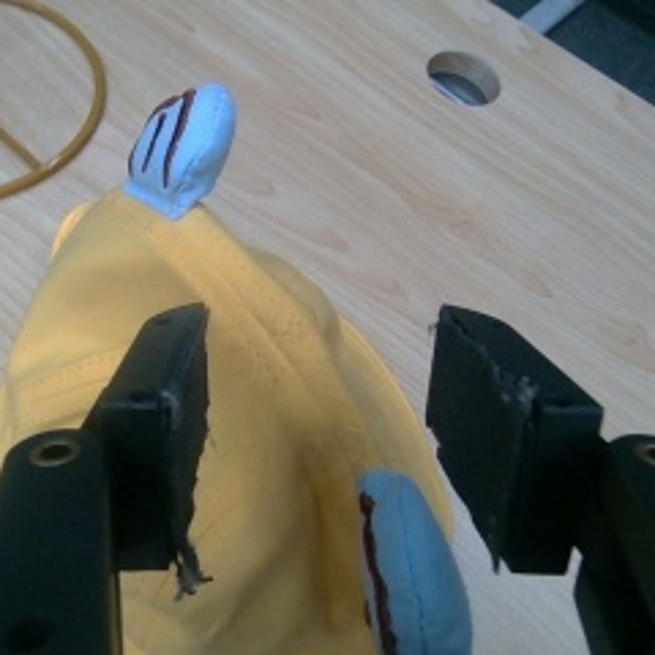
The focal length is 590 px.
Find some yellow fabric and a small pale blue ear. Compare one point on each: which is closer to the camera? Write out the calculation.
Yellow fabric: pixel (312, 416), depth ~ 11.5 cm
Small pale blue ear: pixel (178, 154), depth ~ 14.8 cm
Compare the depths: 11.5 < 14.8
Closer to the camera: yellow fabric
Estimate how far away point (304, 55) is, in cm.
36.9
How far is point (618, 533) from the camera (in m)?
0.064
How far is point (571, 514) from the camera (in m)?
0.075
